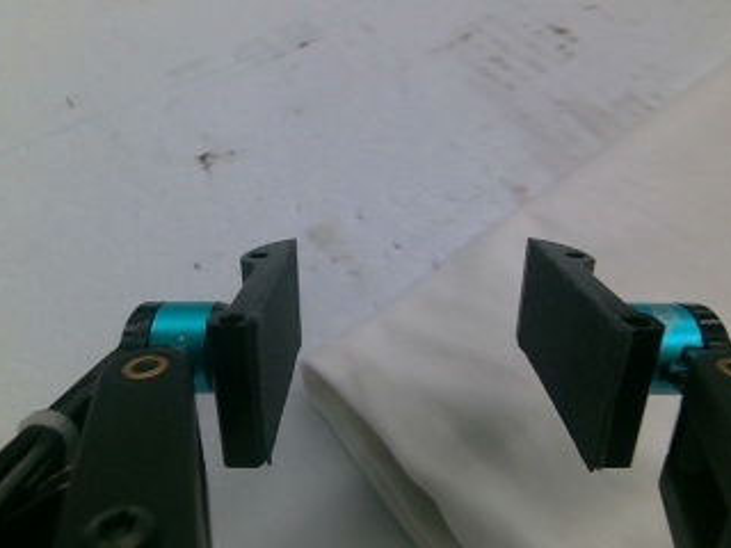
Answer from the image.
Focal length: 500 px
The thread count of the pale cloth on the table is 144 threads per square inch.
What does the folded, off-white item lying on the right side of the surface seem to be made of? Woven fabric
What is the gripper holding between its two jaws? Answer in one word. Nothing
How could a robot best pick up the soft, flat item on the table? Pinch its folded corner gently
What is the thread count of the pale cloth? 144 threads per square inch
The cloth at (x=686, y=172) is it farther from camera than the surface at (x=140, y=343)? yes
